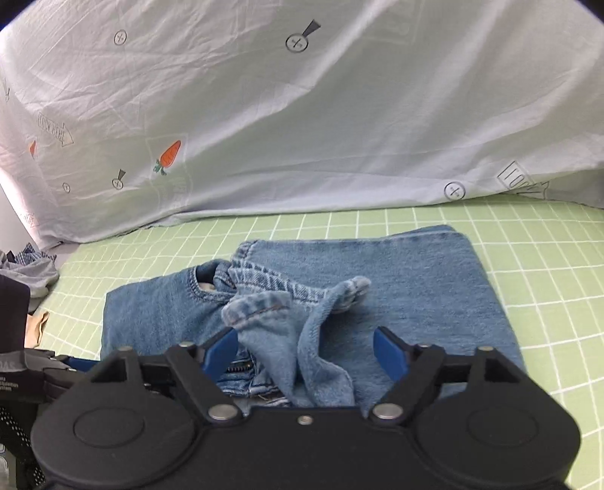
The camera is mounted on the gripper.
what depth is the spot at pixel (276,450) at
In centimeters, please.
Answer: I'd estimate 4.5 centimeters.
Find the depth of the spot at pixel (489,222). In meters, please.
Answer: Looks like 0.302 meters.
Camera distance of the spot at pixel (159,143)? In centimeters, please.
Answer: 38.1 centimeters, roughly.
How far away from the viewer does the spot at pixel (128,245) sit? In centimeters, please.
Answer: Approximately 45.8 centimeters.
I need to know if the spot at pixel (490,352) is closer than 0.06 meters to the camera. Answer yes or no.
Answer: no
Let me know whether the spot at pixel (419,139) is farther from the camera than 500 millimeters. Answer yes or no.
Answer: no
